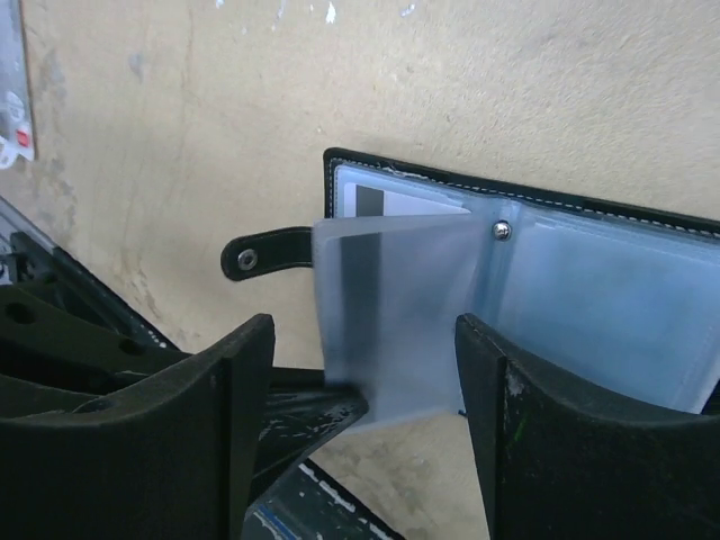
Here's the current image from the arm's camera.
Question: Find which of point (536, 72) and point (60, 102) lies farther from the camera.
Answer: That would be point (60, 102).

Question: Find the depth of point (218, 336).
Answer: Depth: 288 millimeters.

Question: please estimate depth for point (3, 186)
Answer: I'd estimate 440 millimeters.

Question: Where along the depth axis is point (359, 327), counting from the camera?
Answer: About 155 millimeters from the camera.

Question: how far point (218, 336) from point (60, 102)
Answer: Close to 222 millimeters.

